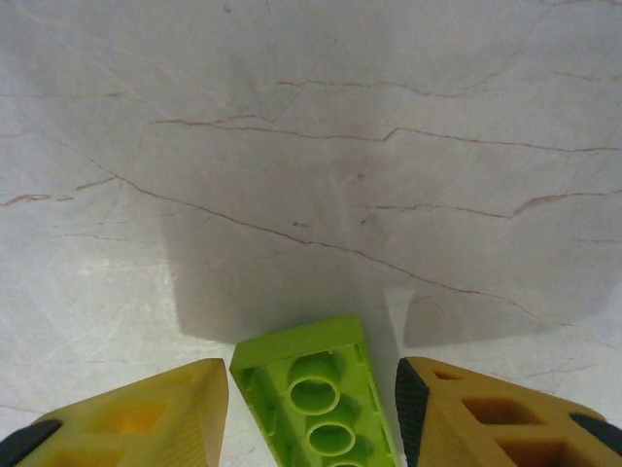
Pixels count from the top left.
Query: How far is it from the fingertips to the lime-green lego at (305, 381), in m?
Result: 0.006 m
